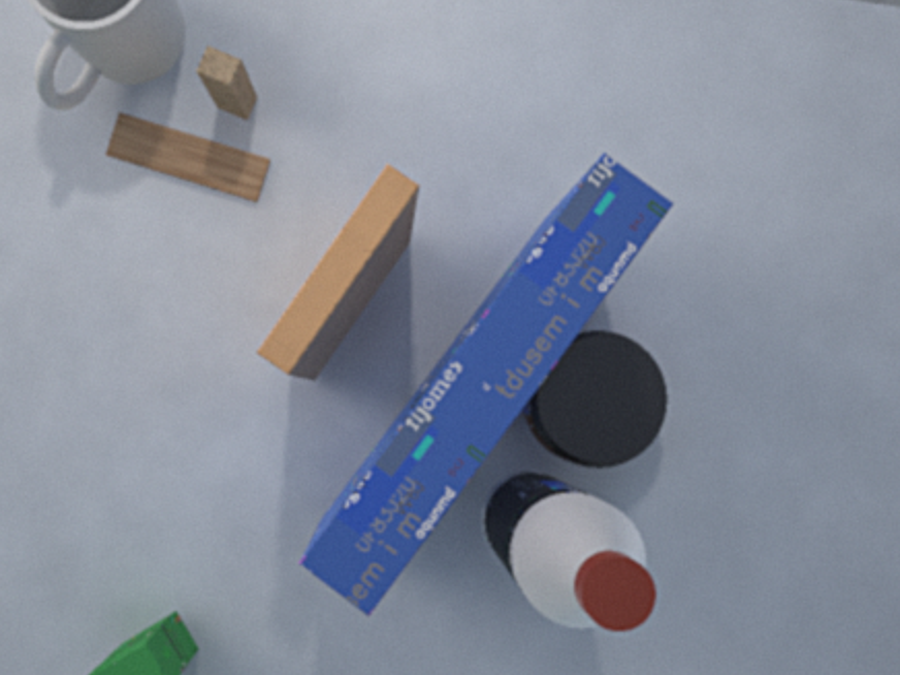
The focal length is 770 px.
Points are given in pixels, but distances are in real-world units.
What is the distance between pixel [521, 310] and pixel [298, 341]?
about 10.8 centimeters
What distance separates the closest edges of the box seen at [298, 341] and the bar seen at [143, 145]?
about 8.0 centimeters
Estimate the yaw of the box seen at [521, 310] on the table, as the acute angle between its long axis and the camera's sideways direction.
about 54°
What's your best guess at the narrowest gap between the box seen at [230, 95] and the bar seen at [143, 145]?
about 2.1 centimeters
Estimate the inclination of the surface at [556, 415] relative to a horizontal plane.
about 0°
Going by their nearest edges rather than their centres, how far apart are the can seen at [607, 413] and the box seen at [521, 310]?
about 0.8 centimeters
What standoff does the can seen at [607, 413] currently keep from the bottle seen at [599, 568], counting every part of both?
about 1.3 centimeters
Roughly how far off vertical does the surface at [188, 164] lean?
about 90°
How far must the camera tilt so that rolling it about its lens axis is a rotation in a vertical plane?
about 83°
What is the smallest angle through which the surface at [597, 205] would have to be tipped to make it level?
about 0°
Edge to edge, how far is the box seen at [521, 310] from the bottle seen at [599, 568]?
about 3.6 centimeters
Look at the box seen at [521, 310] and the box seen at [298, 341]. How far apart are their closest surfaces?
about 5.7 centimeters
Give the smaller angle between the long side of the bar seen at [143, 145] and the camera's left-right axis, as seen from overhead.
about 17°
